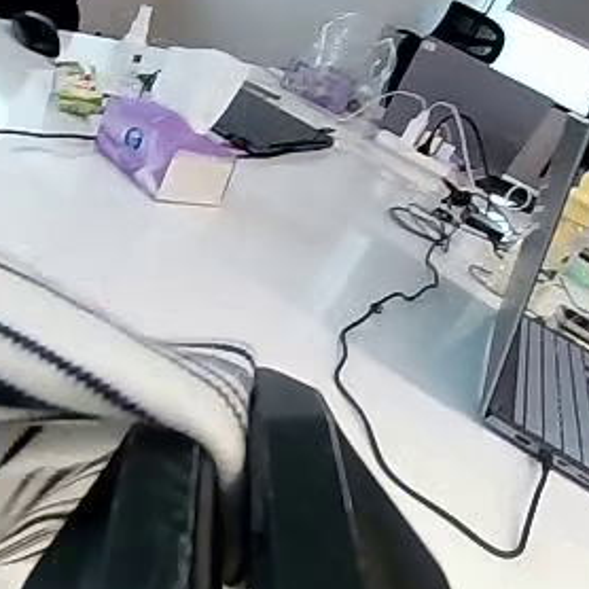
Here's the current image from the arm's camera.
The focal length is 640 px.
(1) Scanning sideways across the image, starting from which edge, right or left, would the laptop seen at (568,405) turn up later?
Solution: left
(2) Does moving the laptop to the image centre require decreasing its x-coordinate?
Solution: yes
